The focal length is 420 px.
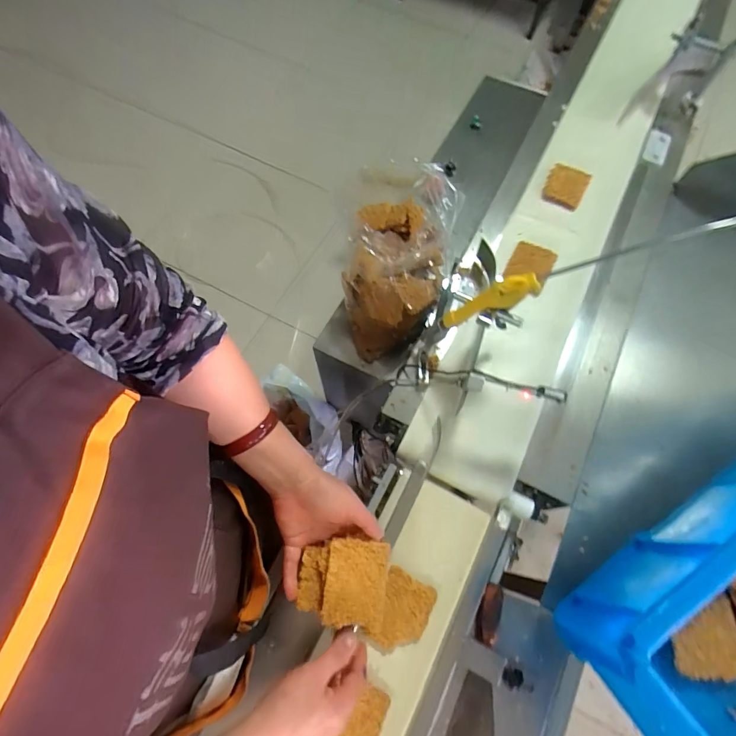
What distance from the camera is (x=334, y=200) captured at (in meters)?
1.477

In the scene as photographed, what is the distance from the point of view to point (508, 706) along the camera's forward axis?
0.496 metres

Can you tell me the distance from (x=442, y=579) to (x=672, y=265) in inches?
32.48

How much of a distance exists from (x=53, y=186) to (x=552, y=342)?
0.649 m

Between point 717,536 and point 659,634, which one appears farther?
point 717,536

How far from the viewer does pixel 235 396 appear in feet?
1.328

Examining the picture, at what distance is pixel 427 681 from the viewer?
496 mm

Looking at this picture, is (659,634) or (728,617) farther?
(728,617)

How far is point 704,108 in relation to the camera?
86.3cm

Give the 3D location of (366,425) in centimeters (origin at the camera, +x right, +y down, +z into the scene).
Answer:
(-0.4, 14.5, 106.2)

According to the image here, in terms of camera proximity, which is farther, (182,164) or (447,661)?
(182,164)

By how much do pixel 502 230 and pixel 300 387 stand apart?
21.64 inches

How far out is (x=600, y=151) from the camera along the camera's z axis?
0.826 metres

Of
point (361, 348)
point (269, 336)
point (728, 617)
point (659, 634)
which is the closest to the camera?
point (659, 634)

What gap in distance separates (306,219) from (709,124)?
3.762 feet

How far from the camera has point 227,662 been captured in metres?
0.362

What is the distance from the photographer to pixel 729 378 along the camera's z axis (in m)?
1.003

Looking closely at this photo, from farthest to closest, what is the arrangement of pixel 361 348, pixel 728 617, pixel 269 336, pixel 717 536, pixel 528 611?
pixel 269 336, pixel 361 348, pixel 528 611, pixel 728 617, pixel 717 536

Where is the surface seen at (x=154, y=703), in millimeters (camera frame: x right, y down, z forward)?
(-123, 194, 245)

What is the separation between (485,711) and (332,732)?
0.200 m

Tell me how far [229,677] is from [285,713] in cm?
7.4

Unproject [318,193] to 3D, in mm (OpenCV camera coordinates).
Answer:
(-174, -613, 1491)

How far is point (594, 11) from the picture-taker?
3.195 feet
